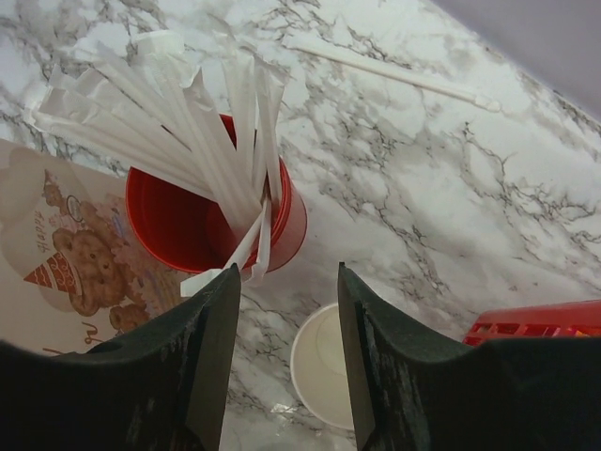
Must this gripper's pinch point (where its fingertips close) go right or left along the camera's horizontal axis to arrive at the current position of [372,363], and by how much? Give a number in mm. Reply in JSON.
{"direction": "right", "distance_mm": 21}

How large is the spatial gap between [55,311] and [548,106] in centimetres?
45.1

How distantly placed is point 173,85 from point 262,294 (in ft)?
0.765

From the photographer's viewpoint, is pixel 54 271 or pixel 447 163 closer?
pixel 54 271

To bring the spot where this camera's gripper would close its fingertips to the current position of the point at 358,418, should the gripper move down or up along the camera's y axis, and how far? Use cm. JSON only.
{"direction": "down", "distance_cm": 3.3}

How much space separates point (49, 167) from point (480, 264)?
366 millimetres

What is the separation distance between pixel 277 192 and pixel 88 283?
130 millimetres

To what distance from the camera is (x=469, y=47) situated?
38.5 centimetres

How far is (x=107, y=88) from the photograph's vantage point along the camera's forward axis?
191mm

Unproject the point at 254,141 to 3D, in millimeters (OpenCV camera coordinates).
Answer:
(-29, -51, 220)

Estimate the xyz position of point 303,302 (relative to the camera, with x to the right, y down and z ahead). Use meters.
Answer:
(0.001, 0.075, 0.369)

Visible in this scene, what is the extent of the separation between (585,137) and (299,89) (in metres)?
0.294

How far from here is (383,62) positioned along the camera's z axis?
1.286 feet

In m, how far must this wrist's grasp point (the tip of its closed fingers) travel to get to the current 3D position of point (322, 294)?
0.226

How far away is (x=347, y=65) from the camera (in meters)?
0.395

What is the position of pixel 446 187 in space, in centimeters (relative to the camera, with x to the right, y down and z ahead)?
(14.4, -4.0, 36.9)

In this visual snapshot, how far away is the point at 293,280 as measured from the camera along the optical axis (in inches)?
14.68

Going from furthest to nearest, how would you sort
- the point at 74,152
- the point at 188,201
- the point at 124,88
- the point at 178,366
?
1. the point at 74,152
2. the point at 188,201
3. the point at 124,88
4. the point at 178,366

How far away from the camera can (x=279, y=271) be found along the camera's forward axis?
0.376 meters

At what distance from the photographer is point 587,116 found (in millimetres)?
365

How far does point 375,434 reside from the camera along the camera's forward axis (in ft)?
0.257

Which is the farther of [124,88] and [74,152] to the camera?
[74,152]

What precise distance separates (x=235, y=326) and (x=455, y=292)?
0.924 ft

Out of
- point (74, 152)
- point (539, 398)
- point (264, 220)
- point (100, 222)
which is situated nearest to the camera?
point (539, 398)

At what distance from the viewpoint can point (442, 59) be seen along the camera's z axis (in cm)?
38.6

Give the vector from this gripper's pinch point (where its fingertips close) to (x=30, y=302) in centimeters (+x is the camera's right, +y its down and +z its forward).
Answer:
(-12.9, 1.7, 3.1)
